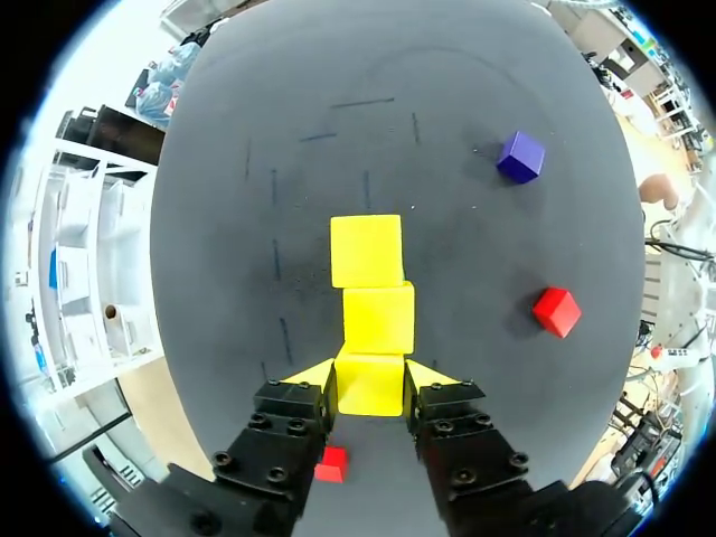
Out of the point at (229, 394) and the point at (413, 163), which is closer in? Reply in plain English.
The nearer one is the point at (413, 163).
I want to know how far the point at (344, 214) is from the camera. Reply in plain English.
It's roughly 18.6 cm from the lens.
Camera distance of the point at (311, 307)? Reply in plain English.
I'd estimate 19.3 cm.
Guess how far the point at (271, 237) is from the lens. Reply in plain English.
Close to 19.3 cm.
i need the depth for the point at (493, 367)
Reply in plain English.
Estimated at 18.0 cm.
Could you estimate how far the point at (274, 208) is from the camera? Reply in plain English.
Roughly 19.1 cm.
